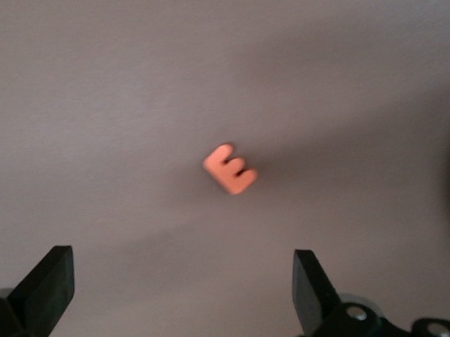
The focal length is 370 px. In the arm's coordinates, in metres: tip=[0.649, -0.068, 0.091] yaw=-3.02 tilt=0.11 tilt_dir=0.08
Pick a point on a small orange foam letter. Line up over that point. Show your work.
Small orange foam letter: at (228, 172)
Spot straight below the gripper: (208, 204)
Error right in the image ~ 0.015 m
Error up in the image ~ 0.024 m
Image right, in the arm's axes = (cos(yaw), sin(yaw)) = (cos(-3.02), sin(-3.02)) = (-0.993, -0.121)
Image up, in the arm's axes = (-sin(yaw), cos(yaw)) = (0.121, -0.993)
Move = error right * image right + error up * image up = 0.015 * (-0.993, -0.121) + 0.024 * (0.121, -0.993) = (-0.012, -0.026) m
Goal = tip + move = (0.649, -0.068) + (-0.012, -0.026) = (0.637, -0.094) m
Distance to move = sqrt((-0.012)**2 + (-0.026)**2) = 0.029 m
Lined up to begin with (within 0.02 m)? 0.029 >= 0.02, so no
